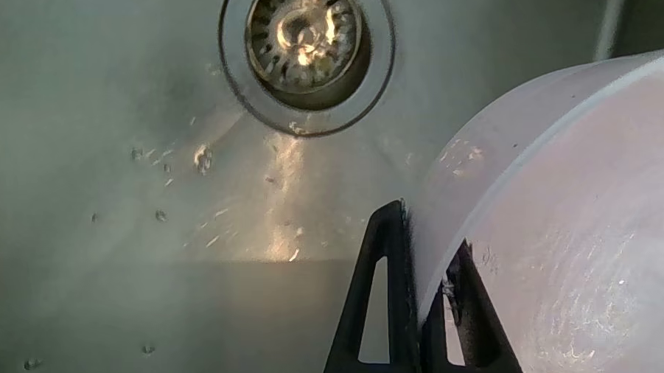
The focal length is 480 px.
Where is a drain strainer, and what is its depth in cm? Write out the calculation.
Pixel: (306, 32)
Endpoints: (221, 51), (393, 51)
Size in pixels = 393 - 221 = 172 px
Actual size ≈ 11.7 cm
Depth = focal length · actual size / size in pixels = 480 · 11.7 / 172 = 32.7 cm
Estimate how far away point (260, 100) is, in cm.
32.0
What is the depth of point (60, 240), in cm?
30.6
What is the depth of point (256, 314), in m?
0.364
